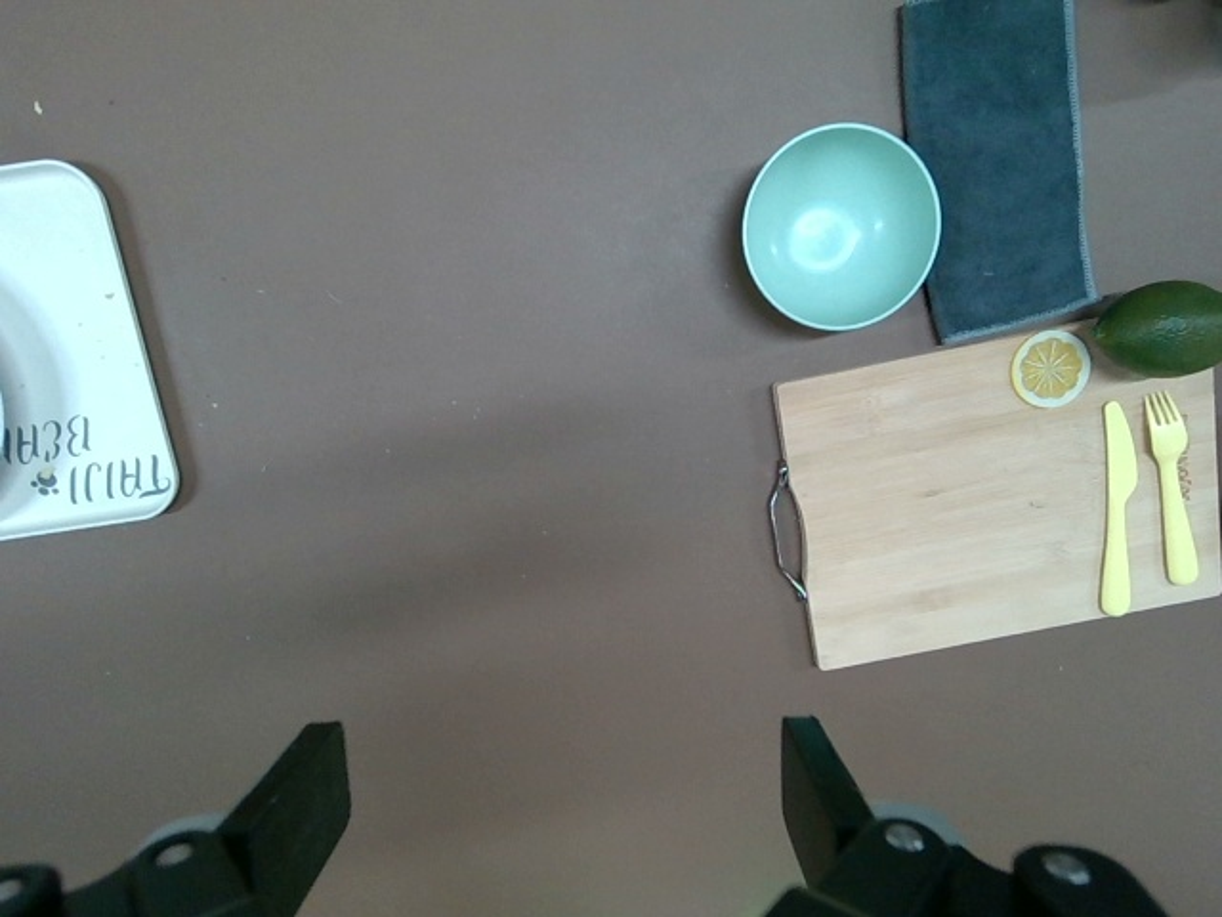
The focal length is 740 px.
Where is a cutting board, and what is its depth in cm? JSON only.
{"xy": [976, 516], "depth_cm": 57.1}
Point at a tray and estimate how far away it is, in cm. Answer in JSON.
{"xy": [79, 383], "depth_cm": 55.6}
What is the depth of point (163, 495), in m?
0.570
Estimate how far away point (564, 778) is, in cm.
62.1
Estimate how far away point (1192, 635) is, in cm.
59.9
